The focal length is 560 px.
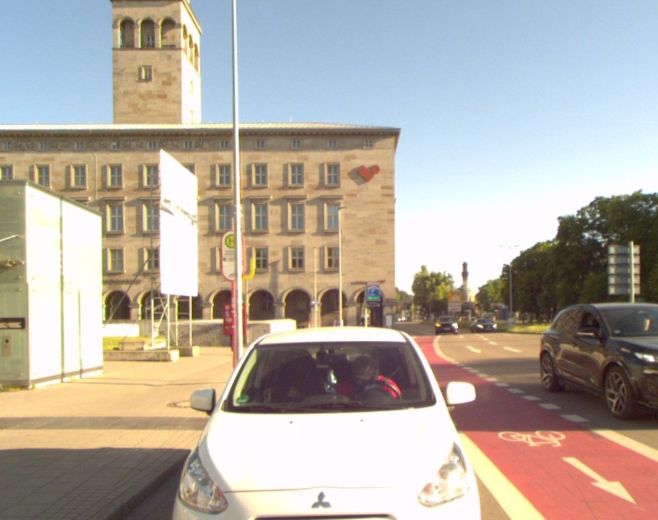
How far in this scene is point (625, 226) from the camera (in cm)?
7315

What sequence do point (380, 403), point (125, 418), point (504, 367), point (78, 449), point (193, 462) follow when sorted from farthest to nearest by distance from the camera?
point (504, 367), point (125, 418), point (78, 449), point (380, 403), point (193, 462)

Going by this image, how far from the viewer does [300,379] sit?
4.68 meters

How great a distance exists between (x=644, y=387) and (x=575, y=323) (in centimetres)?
264

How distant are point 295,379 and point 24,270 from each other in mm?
9225

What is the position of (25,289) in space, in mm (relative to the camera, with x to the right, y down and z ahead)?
(-6040, 640, 11822)

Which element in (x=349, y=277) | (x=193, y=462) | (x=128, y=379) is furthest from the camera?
(x=349, y=277)

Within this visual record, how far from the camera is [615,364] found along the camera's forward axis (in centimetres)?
766

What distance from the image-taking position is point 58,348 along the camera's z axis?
13.0 m

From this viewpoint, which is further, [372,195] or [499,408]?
[372,195]

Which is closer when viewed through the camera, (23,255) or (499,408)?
(499,408)

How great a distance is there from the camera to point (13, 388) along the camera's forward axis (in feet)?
38.2

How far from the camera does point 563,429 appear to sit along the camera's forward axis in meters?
7.54

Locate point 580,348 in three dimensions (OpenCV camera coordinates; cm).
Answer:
(417, 145, 891)

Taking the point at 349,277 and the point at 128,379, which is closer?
the point at 128,379

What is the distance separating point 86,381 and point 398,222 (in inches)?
1766

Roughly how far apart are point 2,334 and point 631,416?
11552 mm

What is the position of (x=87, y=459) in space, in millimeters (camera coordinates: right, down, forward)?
(-2747, 2294, 6467)

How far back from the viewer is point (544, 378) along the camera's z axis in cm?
1044

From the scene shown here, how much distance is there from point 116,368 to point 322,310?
39.3 meters

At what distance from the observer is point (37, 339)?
12.0m

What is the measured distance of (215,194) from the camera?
57.7m

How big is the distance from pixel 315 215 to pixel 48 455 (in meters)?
50.8
